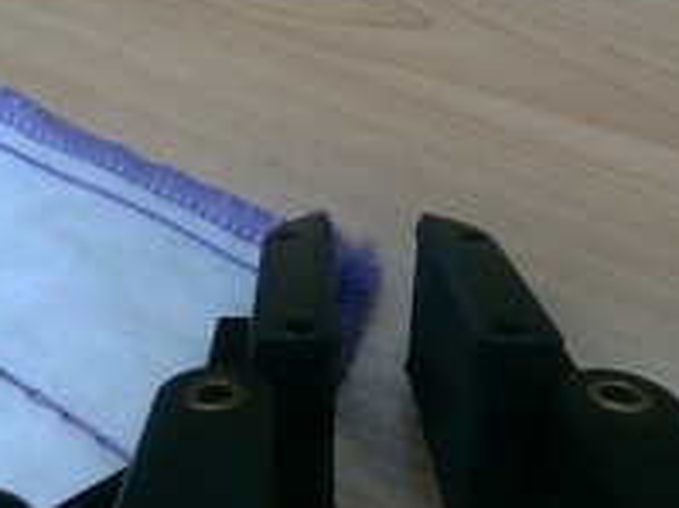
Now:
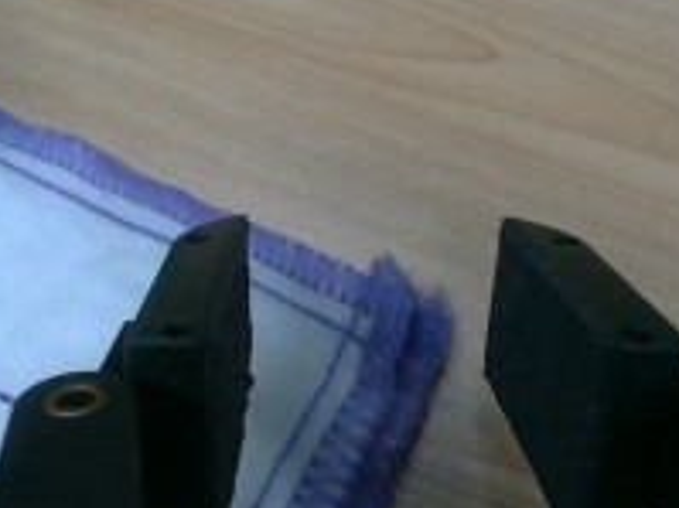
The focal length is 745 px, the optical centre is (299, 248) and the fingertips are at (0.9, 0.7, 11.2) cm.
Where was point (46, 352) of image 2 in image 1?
out of view
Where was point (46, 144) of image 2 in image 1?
out of view
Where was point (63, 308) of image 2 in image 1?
[0, 258]
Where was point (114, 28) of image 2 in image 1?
out of view
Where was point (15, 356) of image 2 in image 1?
out of view
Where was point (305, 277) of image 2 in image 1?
[240, 230]
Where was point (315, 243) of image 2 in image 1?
[250, 197]
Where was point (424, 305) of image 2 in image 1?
[354, 256]
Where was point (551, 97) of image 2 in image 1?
[481, 63]
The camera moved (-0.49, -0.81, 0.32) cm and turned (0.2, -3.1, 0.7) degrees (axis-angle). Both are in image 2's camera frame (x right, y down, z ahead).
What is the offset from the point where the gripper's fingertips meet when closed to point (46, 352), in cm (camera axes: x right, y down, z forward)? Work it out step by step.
Match in image 1: out of view, so can't triangulate
Depth ≈ 12.8 cm
Right of the camera = (x − centre x) × depth / focal length = (46 − 299) × 12.8 / 745 = -4.3 cm
Down from the camera = (y − centre y) × depth / focal length = (352 − 248) × 12.8 / 745 = 1.8 cm
Offset = (right, down, depth) − fingertips = (-4.3, 1.8, 12.8) − (0.9, 0.7, 11.2) = (-5.2, 1.1, 1.6) cm
Would the fingertips close on that exact spot? no
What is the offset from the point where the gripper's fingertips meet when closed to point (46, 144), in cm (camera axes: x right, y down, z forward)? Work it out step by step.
Match in image 1: out of view, so can't triangulate
Depth ≈ 15.3 cm
Right of the camera = (x − centre x) × depth / focal length = (46 − 299) × 15.3 / 745 = -5.2 cm
Down from the camera = (y − centre y) × depth / focal length = (144 − 248) × 15.3 / 745 = -2.1 cm
Offset = (right, down, depth) − fingertips = (-5.2, -2.1, 15.3) − (0.9, 0.7, 11.2) = (-6.1, -2.8, 4.1) cm
Would the fingertips close on that exact spot? no
